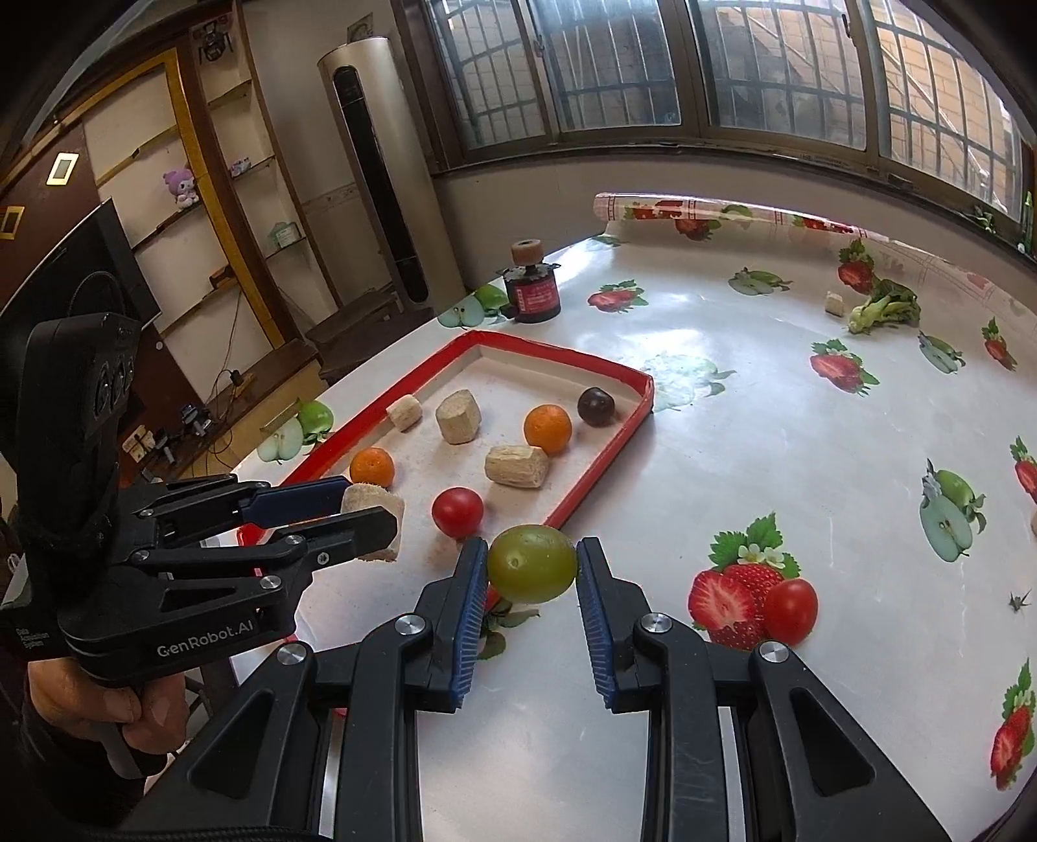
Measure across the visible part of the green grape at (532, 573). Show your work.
Physical size ≈ 2.5 cm
Opposite edges: (532, 524), (532, 604)
Apparent size = 604 - 524 = 80 px
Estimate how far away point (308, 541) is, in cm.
13.1
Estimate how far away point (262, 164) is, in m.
1.23
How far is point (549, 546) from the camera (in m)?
0.12
